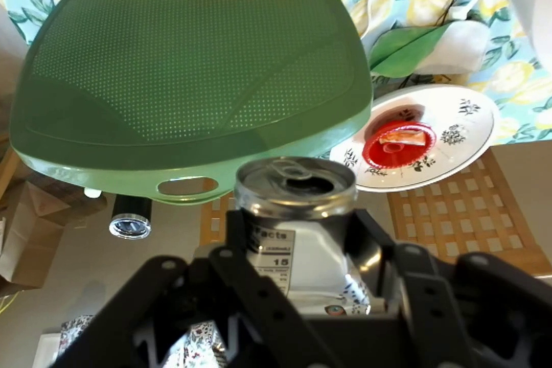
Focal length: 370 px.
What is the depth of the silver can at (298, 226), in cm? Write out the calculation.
Actual size ≈ 7.0 cm
Edges: (291, 157), (307, 303)
Size in the image = √((307 − 291)² + (303 − 157)²) = 147 px
Distance from the camera = focal length × actual size / size in the image = 370 × 7.0 / 147 = 17.6 cm
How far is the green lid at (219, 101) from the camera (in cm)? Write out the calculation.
Actual size ≈ 26.8 cm
Edges: (14, 101), (370, 101)
Size in the image = 370 − 14 = 356 px
Distance from the camera = focal length × actual size / size in the image = 370 × 26.8 / 356 = 27.9 cm
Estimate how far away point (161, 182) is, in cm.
26.3
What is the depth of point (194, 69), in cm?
26.6
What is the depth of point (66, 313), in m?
1.778
